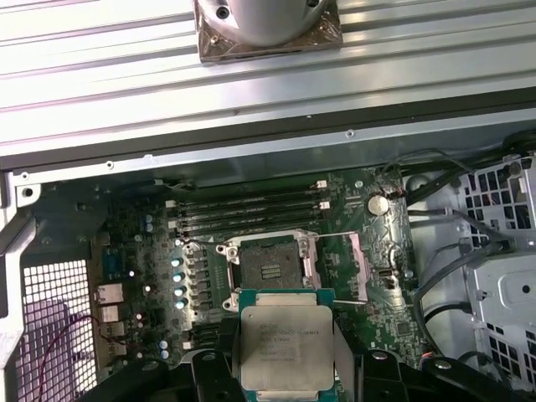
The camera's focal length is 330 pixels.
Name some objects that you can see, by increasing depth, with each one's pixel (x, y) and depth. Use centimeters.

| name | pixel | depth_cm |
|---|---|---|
| black cable | [521, 144] | 27.3 |
| black cable | [492, 234] | 29.0 |
| black cable | [504, 379] | 30.5 |
| black cable | [461, 165] | 31.9 |
| black memory slot | [205, 327] | 32.3 |
| metal CPU socket | [275, 266] | 32.6 |
| silver round metal device | [378, 205] | 32.7 |
| black cable | [466, 307] | 32.7 |
| silver round metal device | [252, 23] | 32.9 |
| black memory slot | [294, 220] | 33.0 |
| green computer motherboard | [182, 257] | 33.1 |
| black memory slot | [244, 213] | 33.2 |

